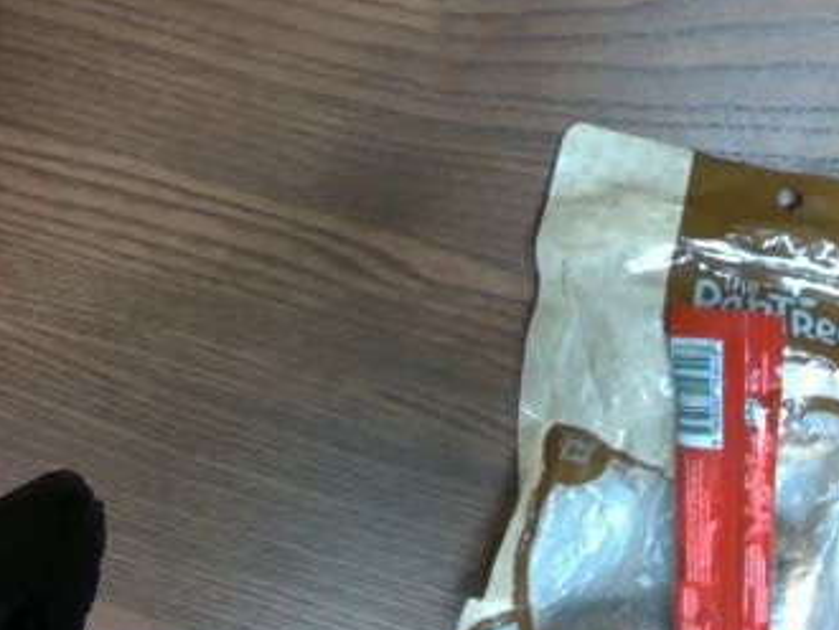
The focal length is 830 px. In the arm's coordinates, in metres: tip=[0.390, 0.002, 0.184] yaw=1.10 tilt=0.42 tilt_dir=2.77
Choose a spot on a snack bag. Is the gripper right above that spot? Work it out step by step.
Snack bag: at (677, 227)
Where the gripper would land: (545, 308)
Gap right in the image ~ 0.042 m
Gap up in the image ~ 0.027 m
Image right, in the arm's axes = (cos(yaw), sin(yaw)) = (cos(1.10), sin(1.10)) = (0.454, 0.891)
Image up, in the arm's axes = (-sin(yaw), cos(yaw)) = (-0.891, 0.454)
Move = gap right * image right + gap up * image up = 0.042 * (0.454, 0.891) + 0.027 * (-0.891, 0.454) = (-0.005, 0.050) m
Goal = tip + move = (0.390, 0.002) + (-0.005, 0.050) = (0.385, 0.052) m
Length of the move = sqrt((-0.005)**2 + 0.050**2) = 0.050 m
Lined up (within 0.02 m)? 0.050 >= 0.02, so no
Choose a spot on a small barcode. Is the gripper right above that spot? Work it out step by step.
Small barcode: at (700, 354)
Where the gripper would land: (545, 308)
Gap right in the image ~ 0.047 m
Gap up in the image ~ -0.010 m
Image right, in the arm's axes = (cos(yaw), sin(yaw)) = (cos(1.10), sin(1.10)) = (0.454, 0.891)
Image up, in the arm's axes = (-sin(yaw), cos(yaw)) = (-0.891, 0.454)
Move = gap right * image right + gap up * image up = 0.047 * (0.454, 0.891) + (-0.010) * (-0.891, 0.454) = (0.030, 0.037) m
Goal = tip + move = (0.390, 0.002) + (0.030, 0.037) = (0.420, 0.039) m
Length of the move = sqrt(0.030**2 + 0.037**2) = 0.048 m
Lined up (within 0.02 m)? 0.048 >= 0.02, so no
